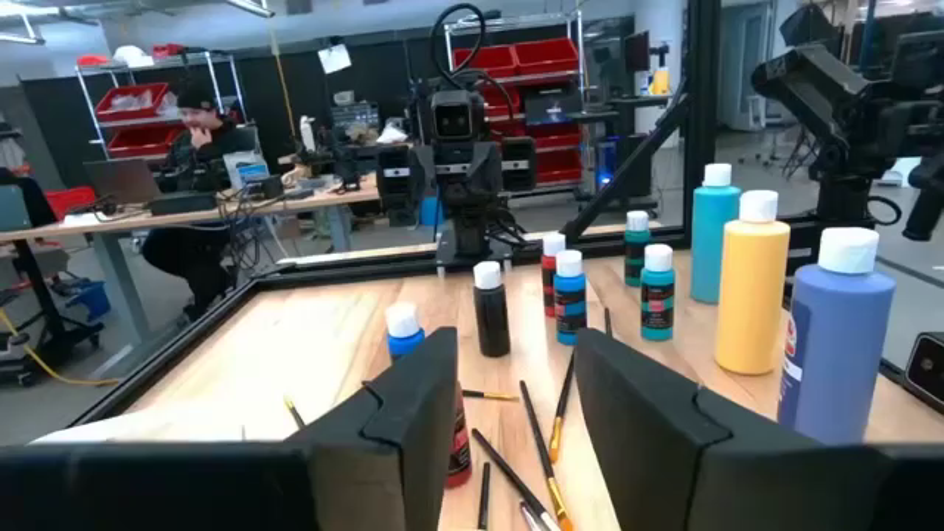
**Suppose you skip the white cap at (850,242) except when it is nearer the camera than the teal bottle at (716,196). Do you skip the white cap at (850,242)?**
no

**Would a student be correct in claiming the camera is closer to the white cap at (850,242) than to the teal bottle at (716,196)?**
yes

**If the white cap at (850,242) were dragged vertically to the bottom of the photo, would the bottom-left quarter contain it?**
no

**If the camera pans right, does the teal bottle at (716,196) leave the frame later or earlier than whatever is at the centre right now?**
later

